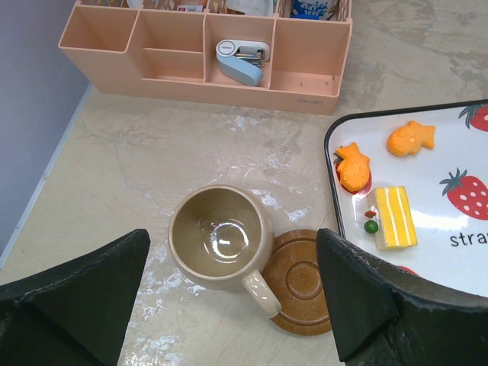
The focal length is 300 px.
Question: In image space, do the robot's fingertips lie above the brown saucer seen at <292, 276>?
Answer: Yes.

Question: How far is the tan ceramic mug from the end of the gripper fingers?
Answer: Measured at the fingertips, my distance to the tan ceramic mug is 191 millimeters.

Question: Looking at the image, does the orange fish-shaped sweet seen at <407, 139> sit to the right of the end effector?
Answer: yes

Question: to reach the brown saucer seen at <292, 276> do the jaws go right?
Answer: yes

